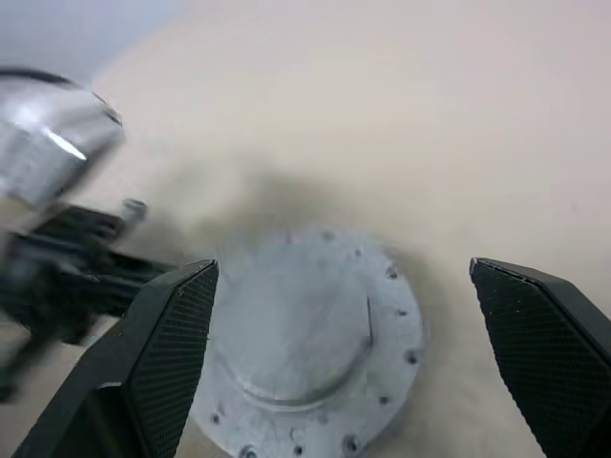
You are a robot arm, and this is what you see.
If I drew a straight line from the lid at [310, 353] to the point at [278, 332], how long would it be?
2 centimeters
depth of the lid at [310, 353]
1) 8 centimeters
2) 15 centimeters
2)
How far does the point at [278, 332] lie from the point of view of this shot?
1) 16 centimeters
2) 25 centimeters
1)
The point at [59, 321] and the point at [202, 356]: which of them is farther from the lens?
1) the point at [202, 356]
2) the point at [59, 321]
2)
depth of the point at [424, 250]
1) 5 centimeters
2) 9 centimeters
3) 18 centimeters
3)
